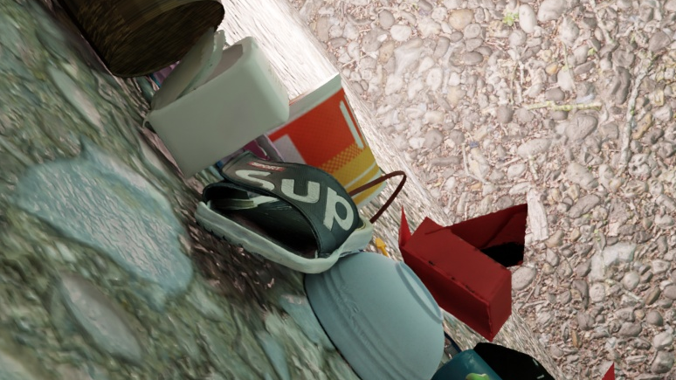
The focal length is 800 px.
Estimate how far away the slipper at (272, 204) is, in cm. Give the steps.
Edge pixels: (210, 184), (365, 247)
True size parallel to the image plane ~ 13.0 cm
Apparent size = sqrt((365 - 210)**2 + (247 - 184)**2) = 167 px
Distance from the camera = focal length * true size / apparent size = 800 * 13.0 / 167 = 62.3 cm
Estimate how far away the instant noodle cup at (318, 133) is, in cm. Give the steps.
Edge pixels: (297, 98), (361, 207)
True size parallel to the image plane ~ 13.0 cm
Apparent size = sqrt((361 - 297)**2 + (207 - 98)**2) = 126 px
Distance from the camera = focal length * true size / apparent size = 800 * 13.0 / 126 = 82.5 cm
